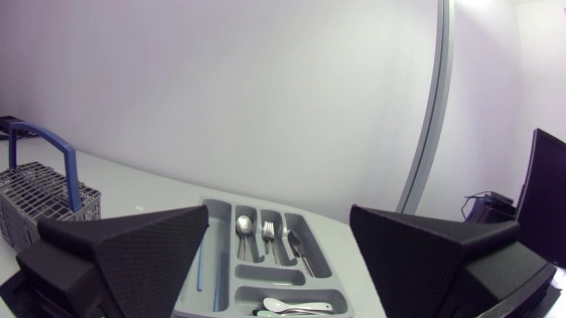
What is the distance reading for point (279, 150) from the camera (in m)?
0.799

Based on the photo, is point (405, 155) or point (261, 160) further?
point (405, 155)

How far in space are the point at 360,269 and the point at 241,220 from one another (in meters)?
0.322

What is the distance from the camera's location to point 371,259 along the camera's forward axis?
0.079 meters

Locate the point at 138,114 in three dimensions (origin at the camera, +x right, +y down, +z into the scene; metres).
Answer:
(-0.517, -0.157, 0.692)

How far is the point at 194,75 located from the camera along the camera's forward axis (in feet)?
2.282

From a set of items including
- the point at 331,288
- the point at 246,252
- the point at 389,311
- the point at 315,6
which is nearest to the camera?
the point at 389,311

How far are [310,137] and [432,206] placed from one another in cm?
77.6

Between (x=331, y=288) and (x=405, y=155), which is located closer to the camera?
(x=331, y=288)

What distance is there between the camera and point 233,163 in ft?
2.577

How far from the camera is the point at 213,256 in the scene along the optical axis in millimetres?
423

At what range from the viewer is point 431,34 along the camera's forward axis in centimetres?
78.1

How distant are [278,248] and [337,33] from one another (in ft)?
2.403

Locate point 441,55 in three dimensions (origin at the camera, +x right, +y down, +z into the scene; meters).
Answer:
(0.530, -0.339, 0.571)

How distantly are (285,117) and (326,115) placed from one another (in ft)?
0.489

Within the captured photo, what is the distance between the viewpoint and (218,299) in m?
0.307

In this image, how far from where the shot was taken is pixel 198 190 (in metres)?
0.728

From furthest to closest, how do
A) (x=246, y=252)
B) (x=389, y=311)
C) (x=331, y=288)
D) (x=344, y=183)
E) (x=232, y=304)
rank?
(x=344, y=183), (x=246, y=252), (x=331, y=288), (x=232, y=304), (x=389, y=311)

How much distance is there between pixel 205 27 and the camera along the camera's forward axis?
660 mm

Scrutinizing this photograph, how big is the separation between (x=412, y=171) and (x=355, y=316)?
507 mm

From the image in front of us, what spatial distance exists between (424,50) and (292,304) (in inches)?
41.56

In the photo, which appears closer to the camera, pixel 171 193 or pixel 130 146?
pixel 171 193

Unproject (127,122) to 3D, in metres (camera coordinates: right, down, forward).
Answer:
(-0.568, -0.130, 0.691)
